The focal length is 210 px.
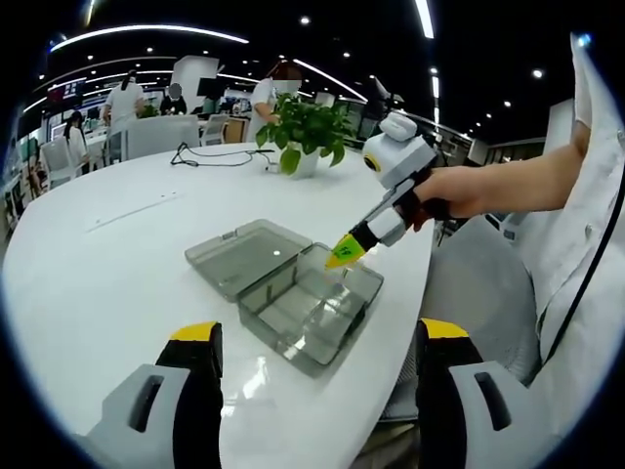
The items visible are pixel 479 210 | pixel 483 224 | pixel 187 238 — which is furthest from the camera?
pixel 483 224

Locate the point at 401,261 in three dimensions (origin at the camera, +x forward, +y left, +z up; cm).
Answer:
(40.2, -17.6, -5.8)

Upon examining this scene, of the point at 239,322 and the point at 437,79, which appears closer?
the point at 239,322

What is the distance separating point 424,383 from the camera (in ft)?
0.205

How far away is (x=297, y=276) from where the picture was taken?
0.286 metres

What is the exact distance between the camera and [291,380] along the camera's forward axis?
16.8 cm

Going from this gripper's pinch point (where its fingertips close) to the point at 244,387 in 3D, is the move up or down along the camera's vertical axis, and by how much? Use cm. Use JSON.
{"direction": "down", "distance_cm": 8.9}

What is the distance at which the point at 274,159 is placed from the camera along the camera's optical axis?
2.890 ft

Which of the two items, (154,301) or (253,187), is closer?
(154,301)

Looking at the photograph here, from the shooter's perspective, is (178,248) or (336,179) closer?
(178,248)

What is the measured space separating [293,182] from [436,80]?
178.89 inches

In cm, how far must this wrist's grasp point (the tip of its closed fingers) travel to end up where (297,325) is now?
12.6

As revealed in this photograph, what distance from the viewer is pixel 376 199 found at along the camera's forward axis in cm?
70.9

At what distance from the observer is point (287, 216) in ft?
1.491

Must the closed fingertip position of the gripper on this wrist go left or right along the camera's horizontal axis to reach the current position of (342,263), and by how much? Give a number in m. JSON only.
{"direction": "right", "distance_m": 0.024}

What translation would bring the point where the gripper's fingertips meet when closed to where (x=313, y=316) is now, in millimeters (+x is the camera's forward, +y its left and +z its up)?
(130, 8, -45)

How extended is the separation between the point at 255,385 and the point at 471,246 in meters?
0.434

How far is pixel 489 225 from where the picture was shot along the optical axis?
0.323m

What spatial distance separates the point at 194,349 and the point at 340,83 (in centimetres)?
579.8

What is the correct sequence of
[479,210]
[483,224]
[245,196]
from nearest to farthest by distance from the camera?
[479,210] → [483,224] → [245,196]

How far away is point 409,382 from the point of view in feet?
0.589

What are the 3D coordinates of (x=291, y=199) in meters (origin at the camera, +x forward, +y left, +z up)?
(0.540, 0.068, 0.090)

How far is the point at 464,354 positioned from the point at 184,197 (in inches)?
21.85

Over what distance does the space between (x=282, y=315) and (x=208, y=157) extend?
79.9 cm

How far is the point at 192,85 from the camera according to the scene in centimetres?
329.5

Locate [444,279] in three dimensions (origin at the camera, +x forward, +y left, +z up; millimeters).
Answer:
(334, -245, -89)

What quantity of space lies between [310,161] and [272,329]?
63.4 cm
